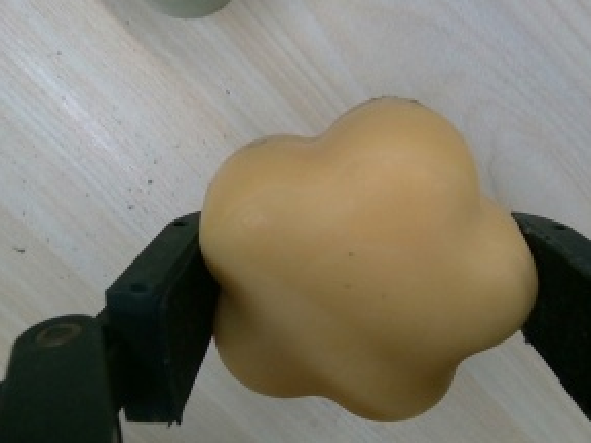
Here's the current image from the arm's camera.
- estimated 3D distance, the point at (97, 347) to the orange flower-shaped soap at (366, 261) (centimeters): 4.2
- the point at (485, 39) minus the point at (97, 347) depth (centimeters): 8.5
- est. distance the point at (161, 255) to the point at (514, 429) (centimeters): 16.8
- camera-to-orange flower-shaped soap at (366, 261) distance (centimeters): 7.2
